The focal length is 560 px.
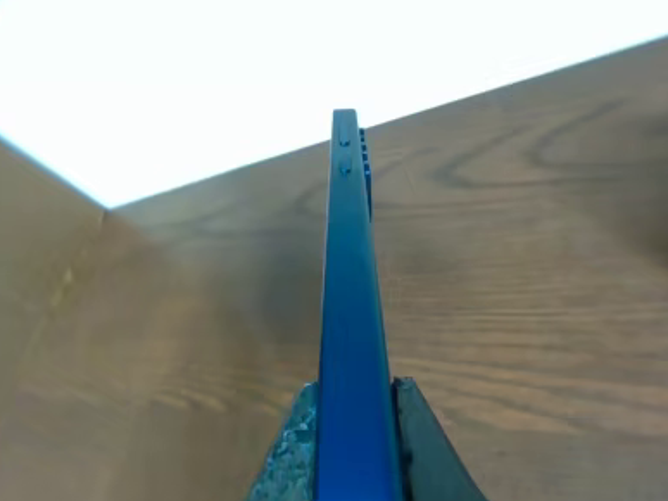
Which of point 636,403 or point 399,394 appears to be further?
point 636,403

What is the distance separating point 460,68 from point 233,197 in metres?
0.363

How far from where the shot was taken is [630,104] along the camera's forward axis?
465mm

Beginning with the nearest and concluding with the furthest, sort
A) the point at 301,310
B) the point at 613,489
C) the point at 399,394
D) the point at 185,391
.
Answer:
the point at 399,394 → the point at 613,489 → the point at 301,310 → the point at 185,391

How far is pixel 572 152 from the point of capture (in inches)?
18.76

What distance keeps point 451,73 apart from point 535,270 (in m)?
0.242

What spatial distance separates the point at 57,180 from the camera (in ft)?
3.156

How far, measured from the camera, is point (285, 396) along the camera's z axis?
527mm

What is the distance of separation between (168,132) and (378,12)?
382mm

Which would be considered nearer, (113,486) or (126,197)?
(113,486)

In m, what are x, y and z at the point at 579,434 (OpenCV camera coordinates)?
(0.157, 0.117, 0.359)

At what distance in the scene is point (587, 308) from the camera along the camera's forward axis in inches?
15.67

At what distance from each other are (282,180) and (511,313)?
38.8 centimetres

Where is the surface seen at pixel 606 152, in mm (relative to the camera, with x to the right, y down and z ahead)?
(226, -81, 456)

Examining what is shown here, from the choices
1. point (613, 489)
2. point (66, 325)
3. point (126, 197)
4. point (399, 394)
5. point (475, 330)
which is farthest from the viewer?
point (126, 197)

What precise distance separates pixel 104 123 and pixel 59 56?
12.1cm

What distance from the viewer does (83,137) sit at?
0.850m

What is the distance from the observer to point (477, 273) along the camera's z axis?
47.1 cm

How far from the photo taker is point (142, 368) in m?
0.693

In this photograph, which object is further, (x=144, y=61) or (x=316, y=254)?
(x=144, y=61)

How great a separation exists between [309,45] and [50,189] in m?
0.597

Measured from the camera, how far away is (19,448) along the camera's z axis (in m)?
0.763

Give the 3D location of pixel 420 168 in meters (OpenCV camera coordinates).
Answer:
(0.090, -0.086, 0.582)
